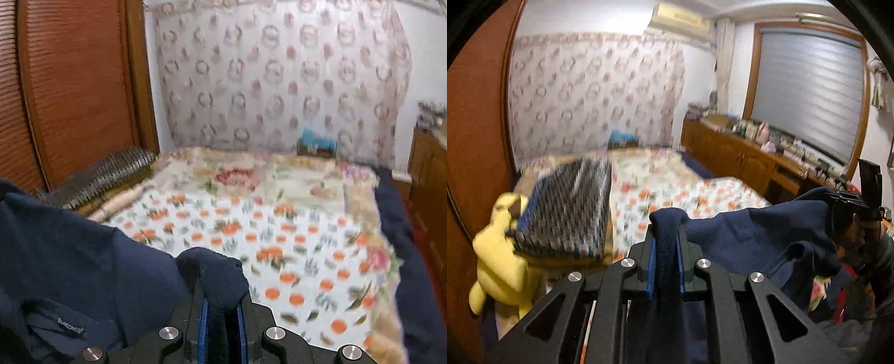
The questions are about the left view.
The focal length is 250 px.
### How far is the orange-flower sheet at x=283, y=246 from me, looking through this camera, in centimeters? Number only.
37.1

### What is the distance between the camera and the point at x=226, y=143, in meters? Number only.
2.316

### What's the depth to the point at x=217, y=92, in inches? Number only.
84.9

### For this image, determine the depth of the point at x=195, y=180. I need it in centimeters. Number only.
121.8

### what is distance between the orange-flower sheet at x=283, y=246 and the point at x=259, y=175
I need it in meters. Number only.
0.851

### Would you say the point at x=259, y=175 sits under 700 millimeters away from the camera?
Nope

